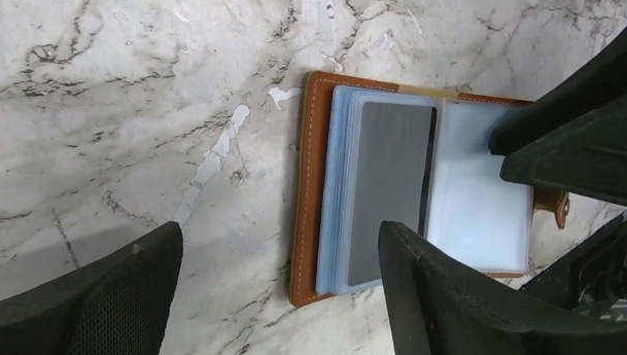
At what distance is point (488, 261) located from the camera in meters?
0.25

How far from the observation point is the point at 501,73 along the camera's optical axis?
280mm

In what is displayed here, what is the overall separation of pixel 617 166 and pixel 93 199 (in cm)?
22.1

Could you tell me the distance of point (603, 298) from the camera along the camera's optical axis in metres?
0.42

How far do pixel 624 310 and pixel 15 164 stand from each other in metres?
0.54

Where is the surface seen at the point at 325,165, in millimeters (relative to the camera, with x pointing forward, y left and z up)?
(196, -5, 5)

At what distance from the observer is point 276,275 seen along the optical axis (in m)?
0.20

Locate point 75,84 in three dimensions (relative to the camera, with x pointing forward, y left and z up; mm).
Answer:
(139, 76, 30)

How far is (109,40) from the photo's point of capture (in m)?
0.14

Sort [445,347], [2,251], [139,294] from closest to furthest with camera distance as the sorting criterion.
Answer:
[445,347], [139,294], [2,251]

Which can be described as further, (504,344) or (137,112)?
(137,112)

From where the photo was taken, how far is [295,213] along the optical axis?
0.20 meters

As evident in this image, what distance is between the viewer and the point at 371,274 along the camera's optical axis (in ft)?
0.71

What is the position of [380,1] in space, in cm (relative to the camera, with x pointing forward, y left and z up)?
(21.1, -3.2, 8.3)

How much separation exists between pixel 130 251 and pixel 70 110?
0.06 m

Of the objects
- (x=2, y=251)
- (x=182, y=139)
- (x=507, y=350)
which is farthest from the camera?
(x=182, y=139)

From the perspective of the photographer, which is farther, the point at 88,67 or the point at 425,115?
the point at 425,115

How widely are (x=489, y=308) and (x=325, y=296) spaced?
0.14 metres

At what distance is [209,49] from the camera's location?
0.16 metres

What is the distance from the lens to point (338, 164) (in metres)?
0.20

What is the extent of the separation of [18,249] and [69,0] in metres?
0.08

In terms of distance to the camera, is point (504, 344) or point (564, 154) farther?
point (564, 154)

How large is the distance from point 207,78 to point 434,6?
0.14m
